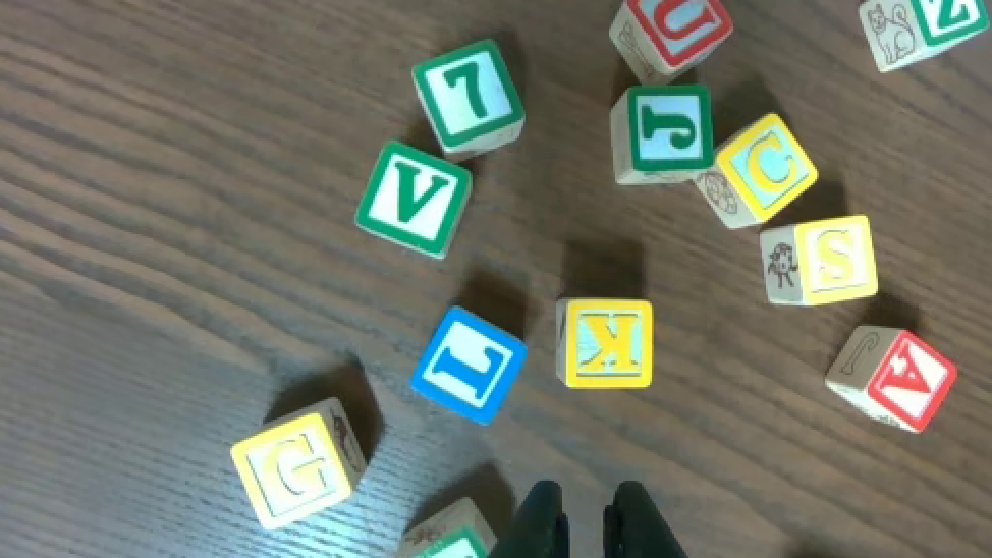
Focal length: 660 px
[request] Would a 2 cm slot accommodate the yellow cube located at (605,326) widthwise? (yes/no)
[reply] No.
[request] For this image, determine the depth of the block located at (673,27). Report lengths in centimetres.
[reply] Around 23.2 cm.
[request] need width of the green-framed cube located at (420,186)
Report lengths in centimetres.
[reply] Around 3.1 cm.
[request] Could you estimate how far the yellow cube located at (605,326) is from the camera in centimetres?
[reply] Around 22.7 cm.
